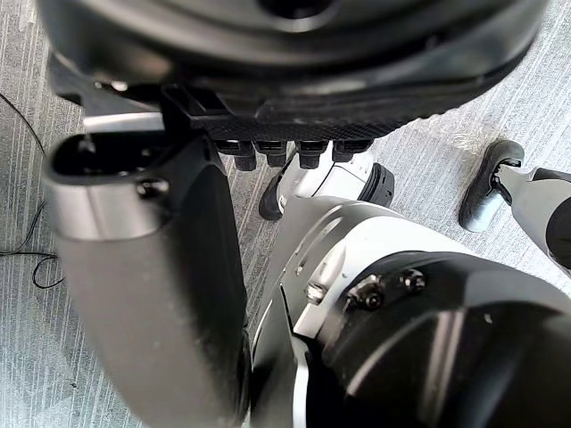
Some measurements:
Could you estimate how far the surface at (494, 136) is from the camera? 581 mm
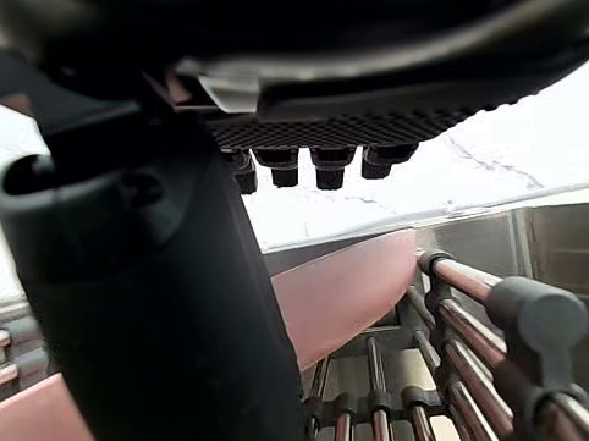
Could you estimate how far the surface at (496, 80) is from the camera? 59 mm
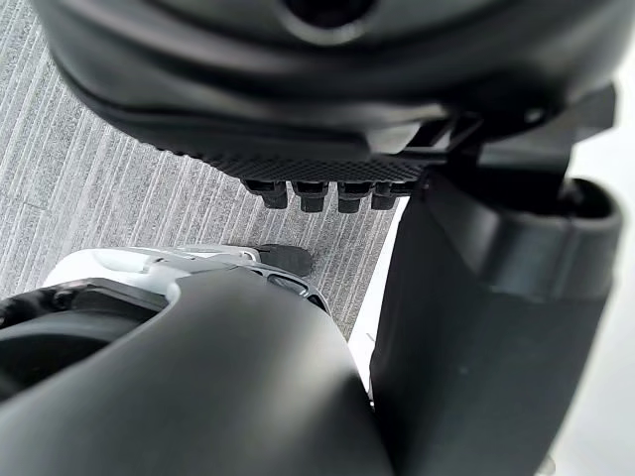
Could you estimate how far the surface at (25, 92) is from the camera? 521 mm
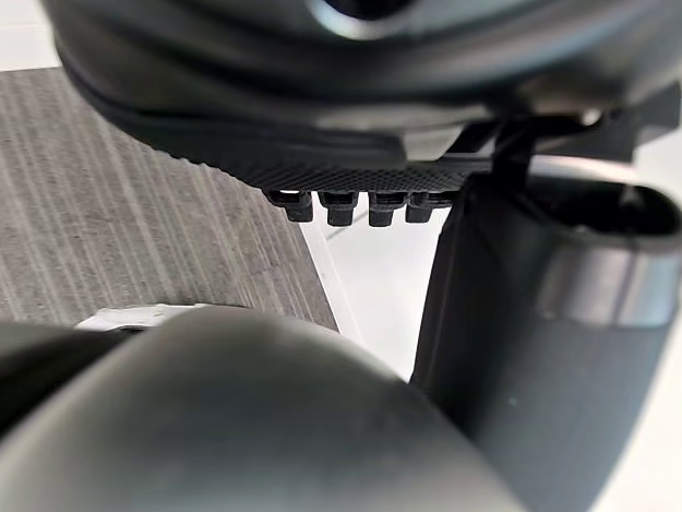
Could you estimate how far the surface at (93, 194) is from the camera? 548 mm
